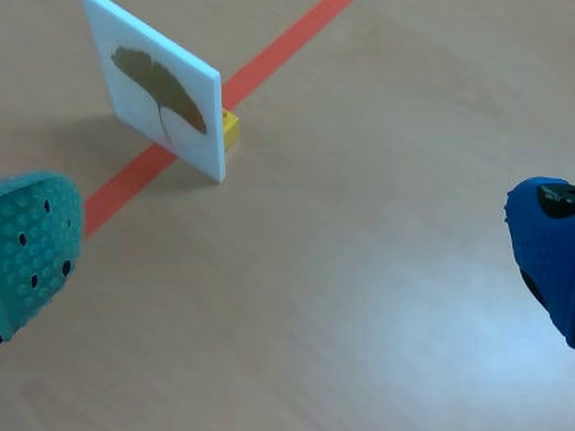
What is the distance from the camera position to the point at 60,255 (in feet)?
0.371

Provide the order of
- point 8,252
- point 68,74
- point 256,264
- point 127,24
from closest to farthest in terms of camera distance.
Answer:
point 8,252, point 127,24, point 256,264, point 68,74

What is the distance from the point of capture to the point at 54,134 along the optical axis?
0.355m

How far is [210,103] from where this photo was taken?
0.905 ft

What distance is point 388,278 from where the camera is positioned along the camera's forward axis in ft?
1.024

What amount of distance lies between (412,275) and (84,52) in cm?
28.2

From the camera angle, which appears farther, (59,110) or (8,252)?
(59,110)

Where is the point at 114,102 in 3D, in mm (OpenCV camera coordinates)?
(-112, -74, 347)

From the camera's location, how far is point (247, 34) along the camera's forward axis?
1.317ft

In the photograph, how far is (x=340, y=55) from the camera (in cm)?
39.4

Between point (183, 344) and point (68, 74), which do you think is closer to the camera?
point (183, 344)

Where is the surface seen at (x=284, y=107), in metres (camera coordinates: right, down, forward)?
(-0.001, -0.077, 0.369)

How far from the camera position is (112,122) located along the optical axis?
1.183ft

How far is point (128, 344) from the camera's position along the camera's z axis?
0.964ft

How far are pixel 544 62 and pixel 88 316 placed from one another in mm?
377

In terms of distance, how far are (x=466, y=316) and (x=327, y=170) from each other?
5.01 inches

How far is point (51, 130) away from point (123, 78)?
0.251ft

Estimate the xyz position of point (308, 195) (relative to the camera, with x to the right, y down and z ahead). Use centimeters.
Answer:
(1.4, -1.3, 33.7)

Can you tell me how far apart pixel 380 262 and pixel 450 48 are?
197 millimetres

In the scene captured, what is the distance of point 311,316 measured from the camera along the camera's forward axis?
0.301m

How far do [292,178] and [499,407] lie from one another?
0.599 ft

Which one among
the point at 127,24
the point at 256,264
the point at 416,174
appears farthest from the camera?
the point at 416,174

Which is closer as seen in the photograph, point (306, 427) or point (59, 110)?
point (306, 427)
